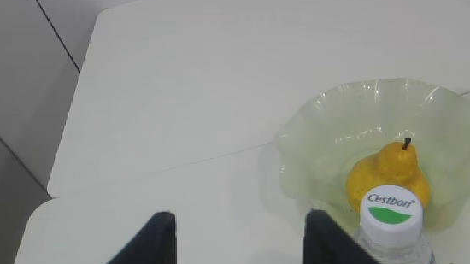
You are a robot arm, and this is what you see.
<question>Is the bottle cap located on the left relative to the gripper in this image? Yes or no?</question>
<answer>No.</answer>
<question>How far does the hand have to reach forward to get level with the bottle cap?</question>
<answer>Approximately 9.6 cm.</answer>
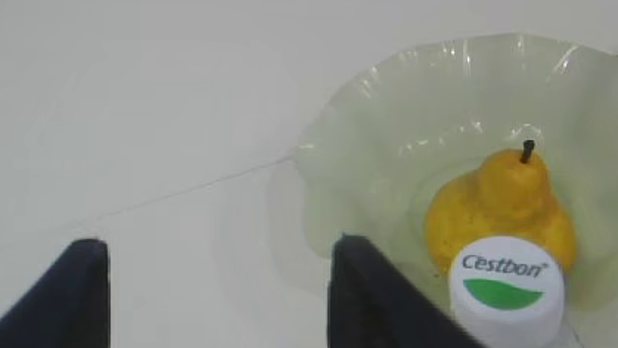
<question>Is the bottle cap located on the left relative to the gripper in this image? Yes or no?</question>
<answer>No.</answer>
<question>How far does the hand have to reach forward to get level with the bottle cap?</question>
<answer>Approximately 8.1 cm.</answer>
